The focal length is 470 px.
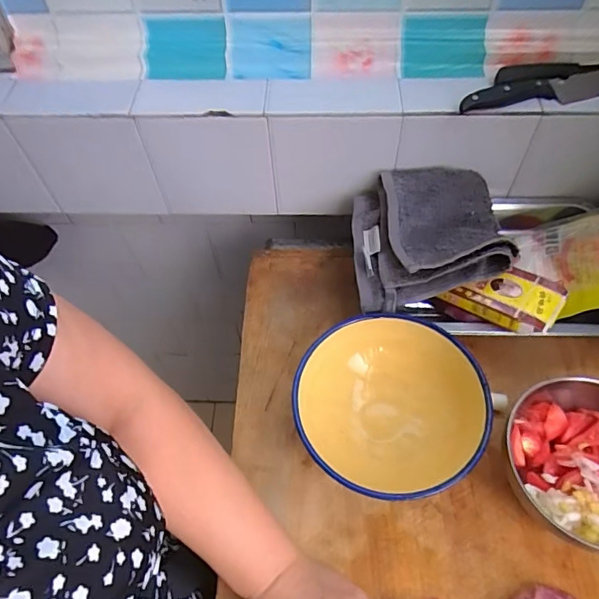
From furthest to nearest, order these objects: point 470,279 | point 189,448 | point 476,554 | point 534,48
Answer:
1. point 534,48
2. point 470,279
3. point 476,554
4. point 189,448

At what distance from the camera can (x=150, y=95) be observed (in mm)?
595

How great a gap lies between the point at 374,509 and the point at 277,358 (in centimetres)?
18.8

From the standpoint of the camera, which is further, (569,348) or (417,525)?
(569,348)

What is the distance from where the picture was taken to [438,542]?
41.8 centimetres

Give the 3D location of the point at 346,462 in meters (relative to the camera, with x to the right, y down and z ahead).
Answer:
(0.046, 0.157, 0.447)

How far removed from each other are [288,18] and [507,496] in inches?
21.93

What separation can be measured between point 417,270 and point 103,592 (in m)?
0.38

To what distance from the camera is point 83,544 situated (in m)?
0.21

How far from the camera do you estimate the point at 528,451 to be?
1.411 ft

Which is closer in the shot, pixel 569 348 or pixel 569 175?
pixel 569 348

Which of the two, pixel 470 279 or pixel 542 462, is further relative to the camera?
pixel 470 279

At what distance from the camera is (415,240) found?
524 millimetres

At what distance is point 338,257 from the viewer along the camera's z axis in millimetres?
615

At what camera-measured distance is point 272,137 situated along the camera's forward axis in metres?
0.55

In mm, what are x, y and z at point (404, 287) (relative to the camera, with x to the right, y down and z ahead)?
(112, -12, 498)

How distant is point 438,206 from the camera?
1.765 feet

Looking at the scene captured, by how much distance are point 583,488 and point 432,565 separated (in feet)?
0.48

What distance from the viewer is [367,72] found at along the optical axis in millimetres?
561

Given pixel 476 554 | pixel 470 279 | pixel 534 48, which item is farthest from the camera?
pixel 534 48

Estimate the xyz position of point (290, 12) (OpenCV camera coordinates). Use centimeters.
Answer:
(-0.9, -32.6, 55.7)

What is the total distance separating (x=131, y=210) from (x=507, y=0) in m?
0.52

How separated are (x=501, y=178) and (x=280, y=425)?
39.0cm
